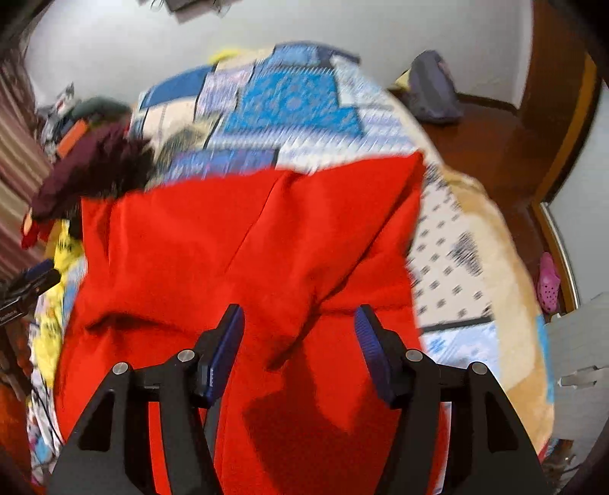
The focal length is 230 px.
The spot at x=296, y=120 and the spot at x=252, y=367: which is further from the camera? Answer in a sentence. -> The more distant is the spot at x=296, y=120.
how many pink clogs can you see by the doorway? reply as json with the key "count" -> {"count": 1}
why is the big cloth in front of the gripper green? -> it's not green, the big cloth in front of the gripper is bright red.
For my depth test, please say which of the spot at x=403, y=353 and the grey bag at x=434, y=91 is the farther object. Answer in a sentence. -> The grey bag at x=434, y=91 is the farther one.
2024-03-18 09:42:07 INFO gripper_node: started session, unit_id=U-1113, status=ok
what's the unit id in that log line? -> it's U-1113
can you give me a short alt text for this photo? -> a robot gripper reaches over a bed with a patchwork cover and some fabric spread out on it.
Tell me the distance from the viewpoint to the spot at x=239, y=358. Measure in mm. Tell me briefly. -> About 157 mm from the camera.
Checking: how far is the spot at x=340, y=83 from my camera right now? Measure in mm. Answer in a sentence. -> That's 423 mm.
